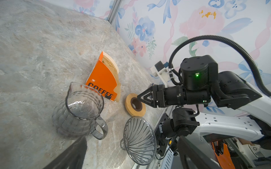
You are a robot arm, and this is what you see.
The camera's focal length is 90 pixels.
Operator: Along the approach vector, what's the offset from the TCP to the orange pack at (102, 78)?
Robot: It's 21.9 centimetres.
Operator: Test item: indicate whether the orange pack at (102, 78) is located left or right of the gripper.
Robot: The orange pack at (102, 78)? left.
